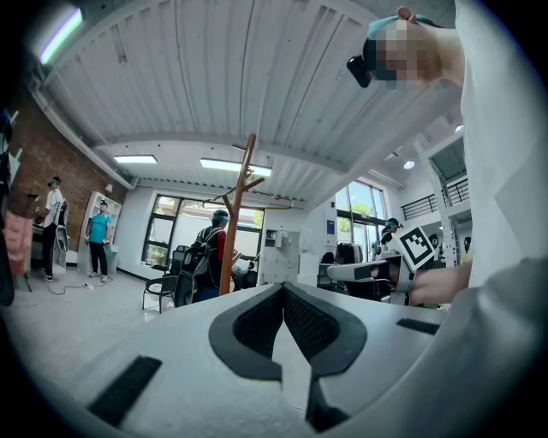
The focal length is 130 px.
What's the depth of the spot at <313, 180> in this frame? Measure in m. Number only.
Answer:
3.05
For my depth test, please say which of the spot at <201, 155> and the spot at <379, 266> is the farther object.
Answer:
spot at <201, 155>
For this image, determine the depth of the spot at <211, 169>. Measure in m. Number only.
Answer:
2.88
Check which of the spot at <331, 215> and the spot at <348, 179> is farther from the camera.
Answer:
spot at <331, 215>
The spot at <366, 168> is how far from the camera? Measure in m. Number only.
Answer:
1.99
What is the direct line distance between the spot at <331, 215> and the spot at <211, 169>? Measure in m. Number only.
Answer:
4.08
Measure the spot at <313, 180> to the spot at <366, 168>, straight line. Measure in m. Number only.
Answer:
1.28
